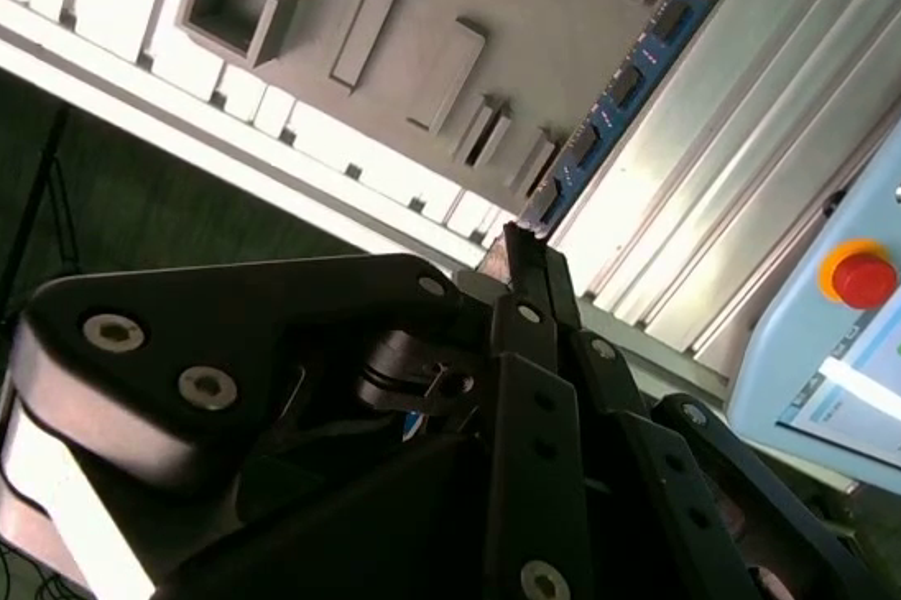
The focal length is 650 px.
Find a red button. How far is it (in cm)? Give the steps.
Pixel: (864, 278)
Opposite edges: (864, 253), (864, 308)
Span in the image = 308 − 253 = 55 px
Actual span ≈ 2.9 cm
Distance from the camera = focal length × actual span / span in the image = 650 × 2.9 / 55 = 34.3 cm
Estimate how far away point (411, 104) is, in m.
0.33
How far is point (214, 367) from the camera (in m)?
0.07
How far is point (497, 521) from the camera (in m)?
0.07
